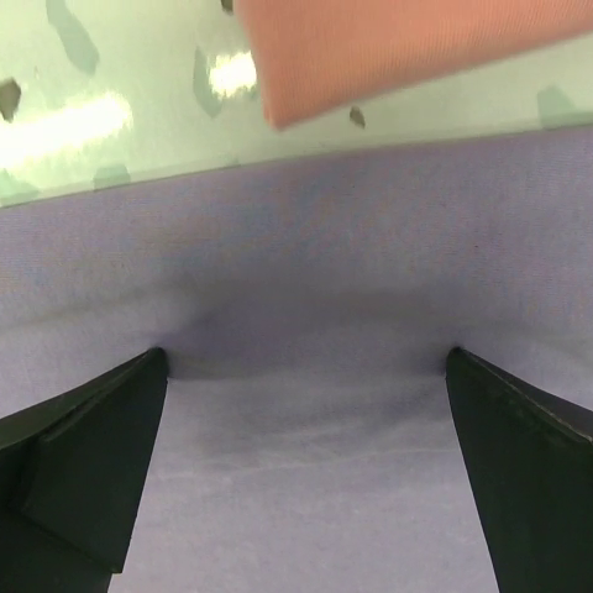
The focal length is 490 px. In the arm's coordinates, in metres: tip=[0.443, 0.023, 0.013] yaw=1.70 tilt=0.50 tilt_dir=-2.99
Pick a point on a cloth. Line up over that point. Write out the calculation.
Cloth: pixel (326, 54)
Where the gripper would land: (305, 360)
Gap right in the picture: about 0.005 m
Gap up in the picture: about 0.081 m
Picture right, in the arm's axes = (cos(yaw), sin(yaw)) = (cos(1.70), sin(1.70)) = (-0.129, 0.992)
Picture up, in the arm's axes = (-sin(yaw), cos(yaw)) = (-0.992, -0.129)
Move = gap right * picture right + gap up * picture up = 0.005 * (-0.129, 0.992) + 0.081 * (-0.992, -0.129) = (-0.081, -0.005) m
Target = tip + move = (0.443, 0.023) + (-0.081, -0.005) = (0.362, 0.018) m
Length of the move = sqrt((-0.081)^2 + (-0.005)^2) = 0.081 m
Lined up before the move (within 0.02 m)? 0.081 >= 0.02, so no
